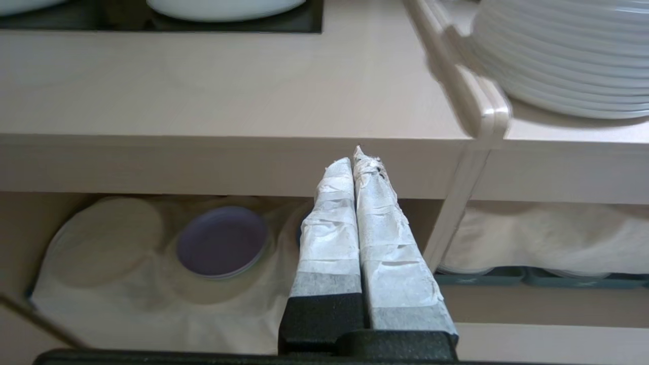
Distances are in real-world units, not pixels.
Prompt: How far is pixel (615, 213) to pixel (511, 246)?
Response: 0.19 m

Prompt: distance from camera to pixel (86, 55)?
Response: 0.45 m

Prompt: Between pixel (77, 162) and pixel (218, 227), what's closest to the camera?
Response: pixel (77, 162)

Prompt: Quick check: how far is pixel (77, 162) from pixel (154, 47)?
Response: 0.21 m

Prompt: Need the camera-distance difference: pixel (511, 246) minus pixel (154, 47).
Response: 0.16 m

